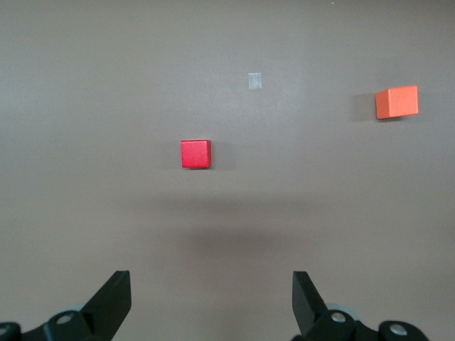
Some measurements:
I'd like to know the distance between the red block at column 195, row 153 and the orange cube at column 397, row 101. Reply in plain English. 36.6 centimeters
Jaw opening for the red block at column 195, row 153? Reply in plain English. I'd estimate 5.6 centimeters.
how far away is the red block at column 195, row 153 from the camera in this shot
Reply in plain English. That's 50.8 centimeters.
